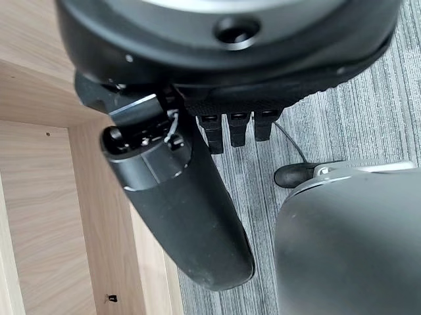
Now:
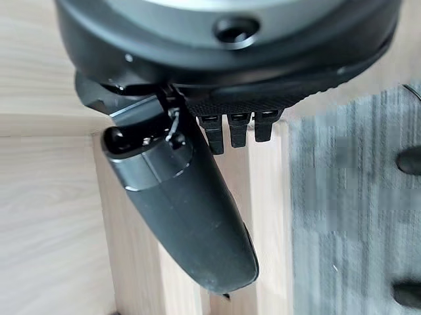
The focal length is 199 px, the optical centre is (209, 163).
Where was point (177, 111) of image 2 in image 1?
on the gripper
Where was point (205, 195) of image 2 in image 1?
on the gripper
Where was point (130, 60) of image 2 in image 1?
on the gripper
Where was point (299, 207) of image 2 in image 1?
hidden
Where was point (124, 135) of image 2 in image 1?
on the gripper
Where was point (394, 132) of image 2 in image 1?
hidden
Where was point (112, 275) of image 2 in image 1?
out of view
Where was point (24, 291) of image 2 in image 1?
out of view
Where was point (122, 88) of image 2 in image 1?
on the gripper
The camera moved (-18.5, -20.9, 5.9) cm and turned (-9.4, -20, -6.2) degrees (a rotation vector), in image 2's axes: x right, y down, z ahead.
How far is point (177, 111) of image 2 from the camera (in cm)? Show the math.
Match in image 1: it moves with the camera, so can't triangulate
Depth: about 6.2 cm
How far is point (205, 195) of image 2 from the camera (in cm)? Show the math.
Match in image 1: it moves with the camera, so can't triangulate
Depth: about 6.7 cm
